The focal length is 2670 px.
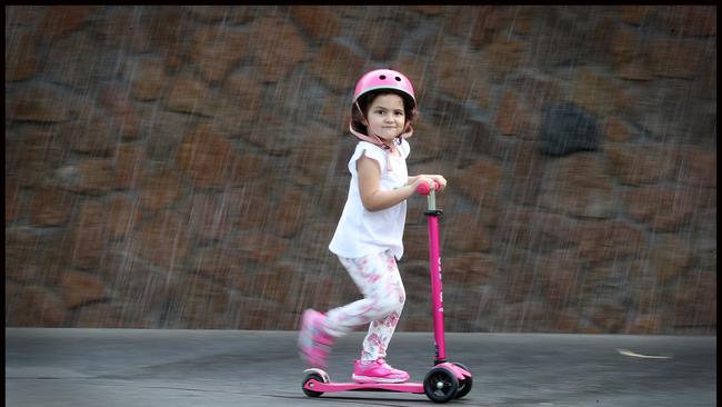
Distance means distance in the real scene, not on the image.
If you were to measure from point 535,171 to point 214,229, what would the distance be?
204 cm

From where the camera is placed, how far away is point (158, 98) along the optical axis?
55.8 ft

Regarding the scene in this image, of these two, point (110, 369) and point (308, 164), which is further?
point (308, 164)

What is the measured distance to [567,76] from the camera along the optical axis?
55.2 feet

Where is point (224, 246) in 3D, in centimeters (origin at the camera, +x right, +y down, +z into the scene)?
(-85, 27, 1672)

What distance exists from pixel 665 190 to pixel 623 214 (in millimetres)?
302

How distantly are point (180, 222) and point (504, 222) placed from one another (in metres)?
2.04

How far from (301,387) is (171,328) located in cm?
481

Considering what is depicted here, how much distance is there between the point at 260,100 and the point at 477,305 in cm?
195

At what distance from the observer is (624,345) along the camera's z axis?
15.1m

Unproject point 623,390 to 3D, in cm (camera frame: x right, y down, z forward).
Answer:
(117, 83, 1184)

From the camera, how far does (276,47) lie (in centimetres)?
1706

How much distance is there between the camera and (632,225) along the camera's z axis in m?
16.4

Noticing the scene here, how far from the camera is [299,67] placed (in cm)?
1700

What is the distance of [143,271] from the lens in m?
16.7

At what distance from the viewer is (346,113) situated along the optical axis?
16.9 m

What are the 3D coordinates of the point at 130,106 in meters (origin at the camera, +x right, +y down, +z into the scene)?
(-1.47, -0.62, 16.97)

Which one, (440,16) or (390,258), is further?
(440,16)

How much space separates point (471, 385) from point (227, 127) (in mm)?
5989

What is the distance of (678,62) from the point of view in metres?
16.7

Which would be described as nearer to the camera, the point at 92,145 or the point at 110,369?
the point at 110,369
